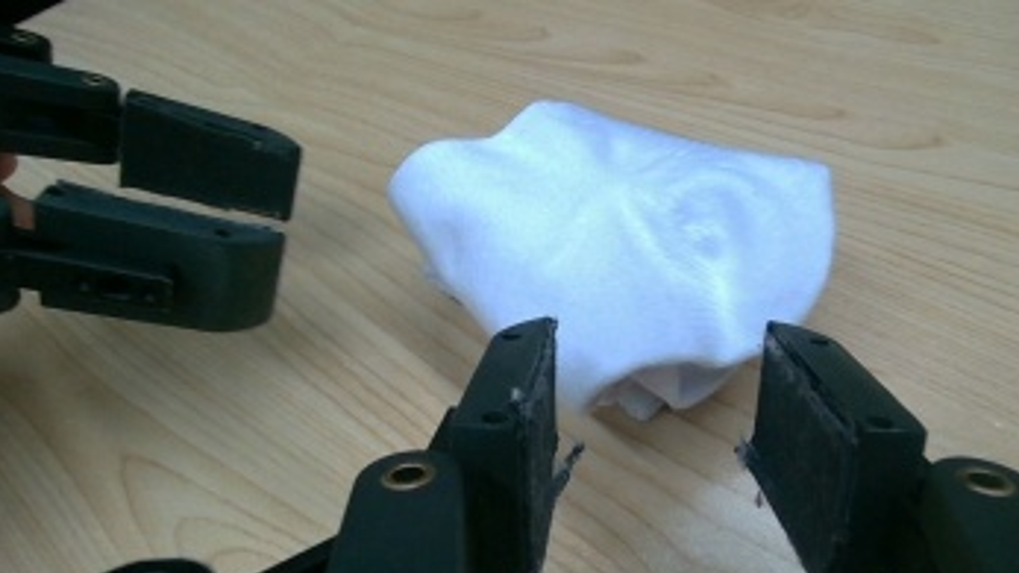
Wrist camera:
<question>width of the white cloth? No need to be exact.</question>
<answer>~10 cm</answer>
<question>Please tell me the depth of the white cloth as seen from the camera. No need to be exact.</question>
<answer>~14 cm</answer>
